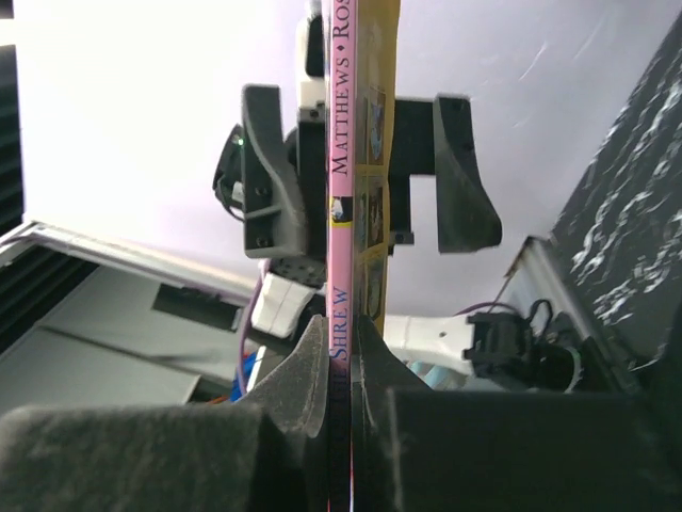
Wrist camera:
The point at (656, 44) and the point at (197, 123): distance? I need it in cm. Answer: 70.9 cm
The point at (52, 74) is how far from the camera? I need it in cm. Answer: 78.2 cm
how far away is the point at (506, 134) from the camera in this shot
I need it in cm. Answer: 74.0 cm
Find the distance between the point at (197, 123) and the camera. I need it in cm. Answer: 79.2 cm
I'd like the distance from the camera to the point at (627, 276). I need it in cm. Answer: 54.7 cm
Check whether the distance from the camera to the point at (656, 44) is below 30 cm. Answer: No
